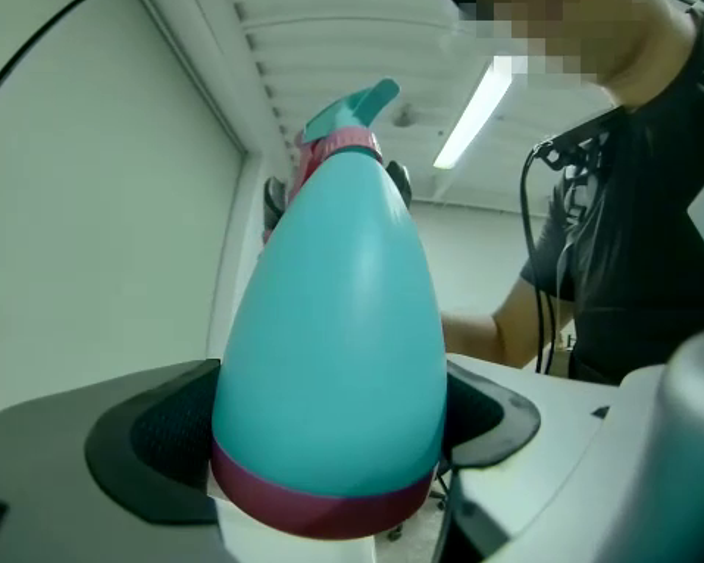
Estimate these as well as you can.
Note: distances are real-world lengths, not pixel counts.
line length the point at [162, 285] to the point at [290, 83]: 1.84 m
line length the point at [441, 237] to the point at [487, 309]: 1.08 m
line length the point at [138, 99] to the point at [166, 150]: 0.35 m
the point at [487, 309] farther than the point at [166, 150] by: 1.79 m
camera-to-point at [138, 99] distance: 0.58 m
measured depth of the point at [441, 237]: 2.76 m
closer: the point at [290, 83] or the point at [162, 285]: The point at [162, 285]
